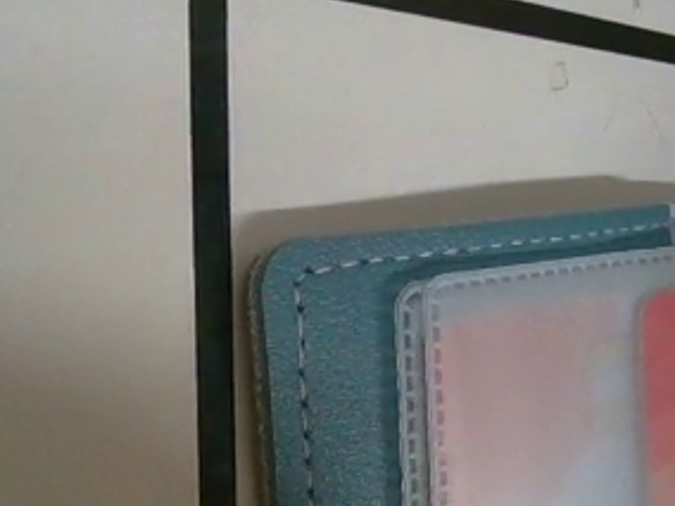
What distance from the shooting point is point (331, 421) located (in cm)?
8.9

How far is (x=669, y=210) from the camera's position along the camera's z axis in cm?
11.7

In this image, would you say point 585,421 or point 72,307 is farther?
point 585,421

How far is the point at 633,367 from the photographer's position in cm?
10.6

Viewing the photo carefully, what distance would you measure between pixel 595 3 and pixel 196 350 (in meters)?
0.07

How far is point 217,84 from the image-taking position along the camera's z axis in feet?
0.29

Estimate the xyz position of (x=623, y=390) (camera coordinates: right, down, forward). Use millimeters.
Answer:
(33, 16, 106)

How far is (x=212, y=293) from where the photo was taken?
8.7cm

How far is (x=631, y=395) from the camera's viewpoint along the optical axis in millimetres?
106

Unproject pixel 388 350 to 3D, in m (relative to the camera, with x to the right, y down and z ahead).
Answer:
(0.005, 0.010, 0.091)

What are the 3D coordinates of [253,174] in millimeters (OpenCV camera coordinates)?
(-8, -7, 90)

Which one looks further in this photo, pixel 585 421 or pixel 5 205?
pixel 585 421

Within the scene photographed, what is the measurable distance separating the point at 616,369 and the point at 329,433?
0.04 metres

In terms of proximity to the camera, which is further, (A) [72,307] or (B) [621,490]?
(B) [621,490]

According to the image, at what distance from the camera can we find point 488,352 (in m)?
0.10

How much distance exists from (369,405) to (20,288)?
3.4cm

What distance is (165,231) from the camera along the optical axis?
0.278ft

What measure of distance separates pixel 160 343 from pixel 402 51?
0.04 m

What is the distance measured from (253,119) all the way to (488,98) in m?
0.03

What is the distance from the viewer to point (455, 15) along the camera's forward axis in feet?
0.35

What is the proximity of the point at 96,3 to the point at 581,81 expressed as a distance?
0.06 meters
